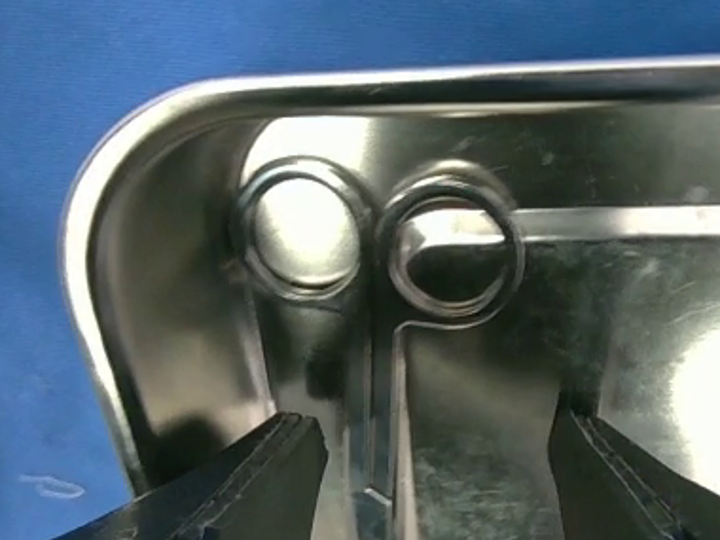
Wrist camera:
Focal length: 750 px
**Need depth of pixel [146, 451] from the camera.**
4.8 in

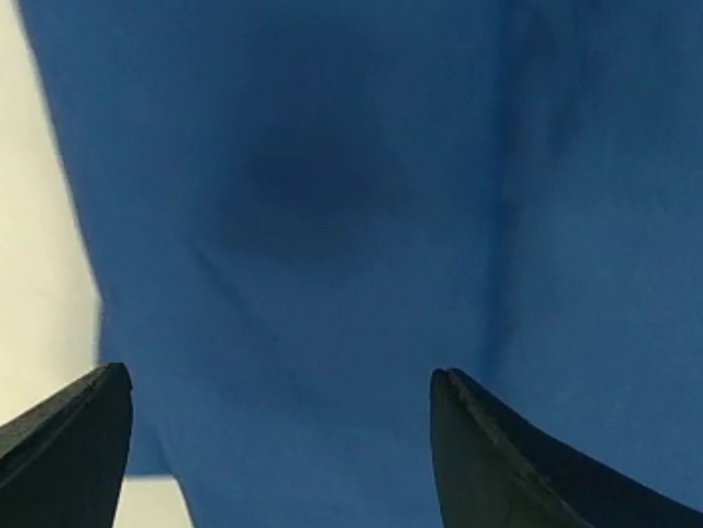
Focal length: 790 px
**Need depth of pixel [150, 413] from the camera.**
9.7 in

